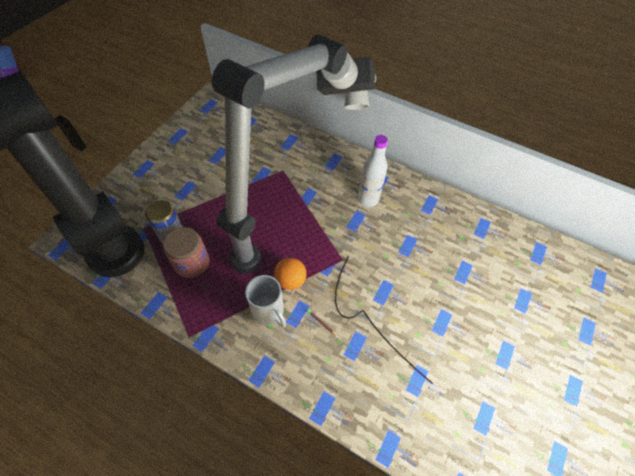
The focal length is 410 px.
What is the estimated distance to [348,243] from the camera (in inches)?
42.50

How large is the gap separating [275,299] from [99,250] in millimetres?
423

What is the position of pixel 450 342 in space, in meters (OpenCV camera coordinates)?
(0.308, 0.242, 0.950)

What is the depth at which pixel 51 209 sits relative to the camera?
86.88 inches

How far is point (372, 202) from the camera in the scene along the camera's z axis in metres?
1.13

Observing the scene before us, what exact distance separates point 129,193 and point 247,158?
55.9 cm

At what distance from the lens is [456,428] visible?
85.7cm

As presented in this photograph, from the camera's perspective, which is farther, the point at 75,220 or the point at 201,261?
the point at 201,261

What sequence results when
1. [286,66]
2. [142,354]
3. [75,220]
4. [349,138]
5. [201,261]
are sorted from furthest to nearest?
[142,354] → [349,138] → [201,261] → [75,220] → [286,66]

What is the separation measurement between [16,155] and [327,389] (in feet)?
2.51

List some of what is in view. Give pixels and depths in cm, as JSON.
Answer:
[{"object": "mug", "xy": [266, 296], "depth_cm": 99.3}, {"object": "bottle", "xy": [373, 174], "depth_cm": 102.4}, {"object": "can", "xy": [162, 218], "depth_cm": 96.0}]

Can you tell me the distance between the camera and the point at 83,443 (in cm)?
164.0

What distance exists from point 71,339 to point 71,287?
0.878ft

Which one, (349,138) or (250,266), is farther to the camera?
(349,138)

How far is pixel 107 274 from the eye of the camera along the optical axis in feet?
3.26

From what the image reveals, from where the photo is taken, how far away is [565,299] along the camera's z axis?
1.01 m

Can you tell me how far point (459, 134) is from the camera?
1079 mm

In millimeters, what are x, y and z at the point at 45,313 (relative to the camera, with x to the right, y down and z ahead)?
(-1267, 353, 1910)
